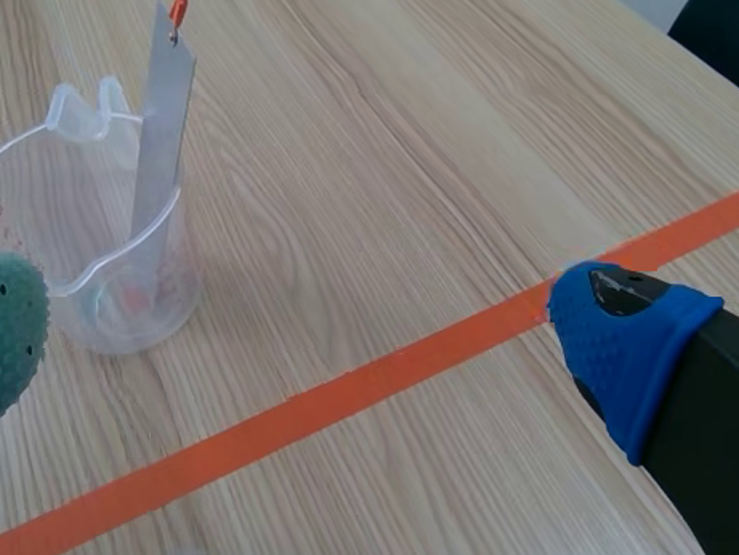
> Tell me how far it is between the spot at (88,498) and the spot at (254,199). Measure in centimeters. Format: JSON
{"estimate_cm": 18.0}
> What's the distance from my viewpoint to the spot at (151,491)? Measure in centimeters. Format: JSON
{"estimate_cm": 27.4}
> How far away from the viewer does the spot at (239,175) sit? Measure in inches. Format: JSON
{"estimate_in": 14.9}
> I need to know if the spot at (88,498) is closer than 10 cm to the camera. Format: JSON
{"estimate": false}
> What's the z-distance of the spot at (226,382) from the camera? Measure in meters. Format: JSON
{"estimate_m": 0.303}
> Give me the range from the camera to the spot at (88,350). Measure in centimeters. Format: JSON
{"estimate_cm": 31.0}
